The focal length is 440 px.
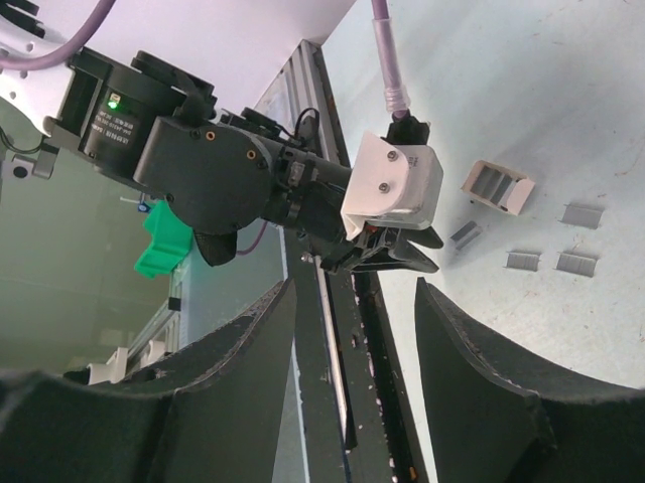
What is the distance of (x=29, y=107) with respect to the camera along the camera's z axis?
0.975ft

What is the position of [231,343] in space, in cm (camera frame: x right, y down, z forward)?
(-1.9, 2.1, 9.2)

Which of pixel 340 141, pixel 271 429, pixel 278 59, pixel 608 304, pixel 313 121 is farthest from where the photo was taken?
pixel 278 59

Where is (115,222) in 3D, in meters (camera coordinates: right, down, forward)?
(-0.723, -0.065, 1.583)

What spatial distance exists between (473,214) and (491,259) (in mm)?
48

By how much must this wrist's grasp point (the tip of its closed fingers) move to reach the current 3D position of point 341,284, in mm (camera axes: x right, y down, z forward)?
(12, 33, 356)

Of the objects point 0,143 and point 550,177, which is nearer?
point 550,177

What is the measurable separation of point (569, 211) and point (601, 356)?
0.344ft

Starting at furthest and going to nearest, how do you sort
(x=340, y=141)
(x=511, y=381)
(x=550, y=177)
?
(x=340, y=141)
(x=550, y=177)
(x=511, y=381)

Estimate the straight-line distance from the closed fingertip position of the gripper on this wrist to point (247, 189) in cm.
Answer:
15.0

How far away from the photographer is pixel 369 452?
0.397 m

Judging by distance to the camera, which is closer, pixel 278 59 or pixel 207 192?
pixel 207 192

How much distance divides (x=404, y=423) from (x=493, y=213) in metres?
0.201

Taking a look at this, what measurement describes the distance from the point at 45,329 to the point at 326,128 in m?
1.710

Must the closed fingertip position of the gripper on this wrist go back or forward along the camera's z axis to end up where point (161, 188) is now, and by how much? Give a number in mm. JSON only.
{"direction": "forward", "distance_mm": 118}

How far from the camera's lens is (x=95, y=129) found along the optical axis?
10.74 inches

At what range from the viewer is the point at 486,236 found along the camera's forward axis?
1.179 feet

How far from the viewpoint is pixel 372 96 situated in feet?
1.851

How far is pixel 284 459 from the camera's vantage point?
49.9cm

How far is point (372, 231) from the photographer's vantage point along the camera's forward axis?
0.913ft

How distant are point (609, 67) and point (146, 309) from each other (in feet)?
6.146

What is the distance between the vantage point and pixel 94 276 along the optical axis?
1.701 meters

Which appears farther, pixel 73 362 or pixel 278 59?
pixel 73 362

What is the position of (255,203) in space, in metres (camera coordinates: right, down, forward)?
(-0.042, -0.024, 0.281)

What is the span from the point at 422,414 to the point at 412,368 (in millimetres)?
40

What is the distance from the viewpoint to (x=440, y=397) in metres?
0.100

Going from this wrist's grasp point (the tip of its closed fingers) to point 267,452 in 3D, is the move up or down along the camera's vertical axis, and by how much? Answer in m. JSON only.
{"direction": "down", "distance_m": 0.033}
